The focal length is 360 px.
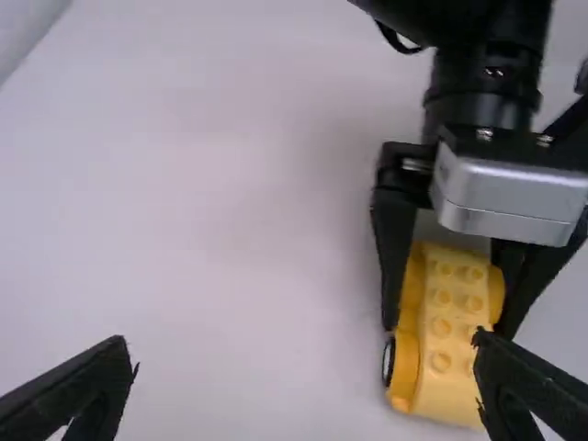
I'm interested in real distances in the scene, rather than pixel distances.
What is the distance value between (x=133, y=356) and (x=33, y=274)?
103 millimetres

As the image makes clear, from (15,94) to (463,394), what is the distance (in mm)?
452

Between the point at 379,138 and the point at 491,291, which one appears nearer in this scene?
the point at 491,291

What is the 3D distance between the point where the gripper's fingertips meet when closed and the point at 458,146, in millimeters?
90

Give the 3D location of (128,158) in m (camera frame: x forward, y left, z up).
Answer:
(0.298, 0.145, 0.055)

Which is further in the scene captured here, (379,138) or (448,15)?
(379,138)

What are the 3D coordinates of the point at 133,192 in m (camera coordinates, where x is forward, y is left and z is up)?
(0.281, 0.132, 0.025)

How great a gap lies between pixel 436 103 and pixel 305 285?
13.3 centimetres

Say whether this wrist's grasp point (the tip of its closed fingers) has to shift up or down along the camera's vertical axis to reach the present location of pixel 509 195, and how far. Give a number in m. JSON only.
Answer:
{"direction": "up", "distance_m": 0.044}

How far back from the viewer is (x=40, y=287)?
0.806ft

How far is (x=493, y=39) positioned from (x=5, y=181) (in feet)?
1.190

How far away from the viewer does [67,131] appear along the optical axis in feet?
1.046

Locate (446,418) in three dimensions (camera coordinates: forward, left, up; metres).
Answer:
(0.175, -0.071, -0.096)

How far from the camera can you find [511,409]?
8.2 centimetres

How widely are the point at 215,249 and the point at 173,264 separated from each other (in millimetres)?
31

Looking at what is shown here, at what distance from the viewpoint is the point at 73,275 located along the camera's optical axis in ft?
0.816

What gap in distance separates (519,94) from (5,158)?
38.5 centimetres

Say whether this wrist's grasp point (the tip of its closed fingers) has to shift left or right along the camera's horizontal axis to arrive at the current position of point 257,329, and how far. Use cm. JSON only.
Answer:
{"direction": "left", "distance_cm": 2.8}

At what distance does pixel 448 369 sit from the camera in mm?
168

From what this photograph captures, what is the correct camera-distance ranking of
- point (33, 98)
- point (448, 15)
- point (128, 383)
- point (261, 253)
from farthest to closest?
1. point (33, 98)
2. point (261, 253)
3. point (448, 15)
4. point (128, 383)

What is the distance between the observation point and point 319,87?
1.070 feet

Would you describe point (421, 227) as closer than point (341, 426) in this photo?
No

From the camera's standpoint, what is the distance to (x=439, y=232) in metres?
0.249

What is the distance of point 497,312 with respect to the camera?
189mm

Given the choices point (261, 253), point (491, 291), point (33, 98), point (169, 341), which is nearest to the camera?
point (491, 291)

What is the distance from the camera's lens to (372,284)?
233 mm

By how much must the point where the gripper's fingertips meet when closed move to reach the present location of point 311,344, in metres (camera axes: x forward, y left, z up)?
(0.122, -0.006, -0.038)
